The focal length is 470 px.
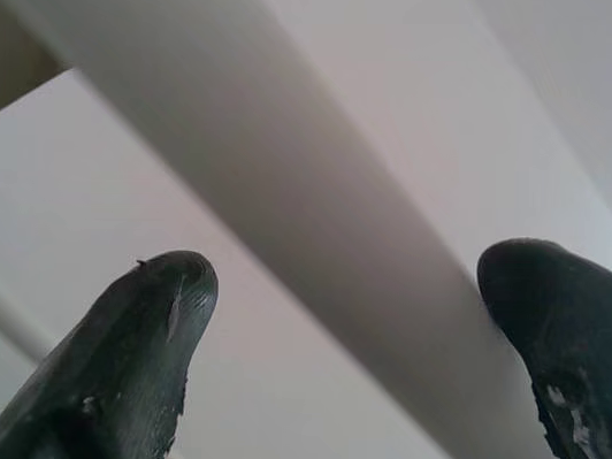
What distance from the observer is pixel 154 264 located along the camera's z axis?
0.270ft

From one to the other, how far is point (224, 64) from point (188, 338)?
4.7 centimetres

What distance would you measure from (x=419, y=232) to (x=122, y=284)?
52 mm

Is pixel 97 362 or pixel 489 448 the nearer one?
pixel 97 362

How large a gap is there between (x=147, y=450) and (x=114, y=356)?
0.016 meters

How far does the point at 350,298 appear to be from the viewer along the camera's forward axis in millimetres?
83

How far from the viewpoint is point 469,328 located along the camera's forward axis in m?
0.086

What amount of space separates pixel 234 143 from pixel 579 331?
0.194 ft

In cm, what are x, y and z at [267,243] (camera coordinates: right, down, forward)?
(-0.7, 0.2, 8.0)

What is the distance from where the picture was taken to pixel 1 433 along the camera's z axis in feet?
0.196

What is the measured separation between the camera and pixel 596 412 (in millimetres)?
62

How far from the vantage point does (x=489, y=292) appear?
0.087m

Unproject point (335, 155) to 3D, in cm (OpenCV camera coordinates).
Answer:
(0.5, -1.2, 7.8)

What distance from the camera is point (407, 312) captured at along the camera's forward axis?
84 millimetres

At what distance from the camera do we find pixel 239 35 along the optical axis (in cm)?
7.1

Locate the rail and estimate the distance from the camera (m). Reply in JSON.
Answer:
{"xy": [289, 180], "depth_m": 0.075}
